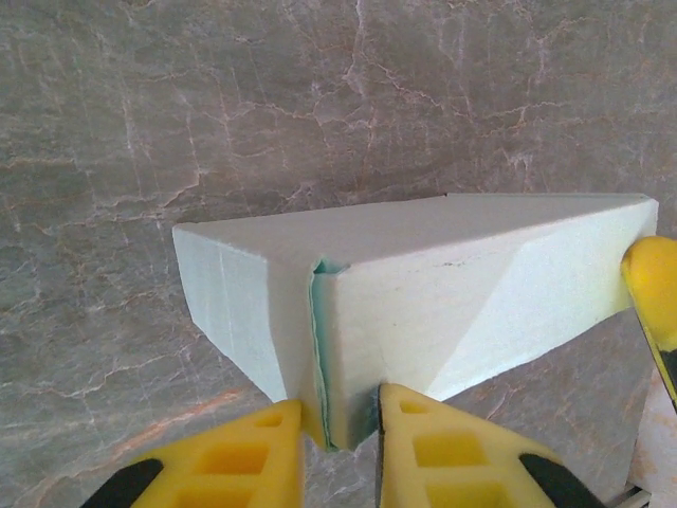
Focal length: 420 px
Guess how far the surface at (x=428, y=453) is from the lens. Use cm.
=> 7.1 cm
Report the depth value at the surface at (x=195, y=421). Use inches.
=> 7.0 in
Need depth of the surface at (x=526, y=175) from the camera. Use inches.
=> 11.0 in
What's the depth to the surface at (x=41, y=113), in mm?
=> 129 mm
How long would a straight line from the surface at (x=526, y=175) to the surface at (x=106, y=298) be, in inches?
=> 10.2 in
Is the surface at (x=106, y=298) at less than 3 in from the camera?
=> no
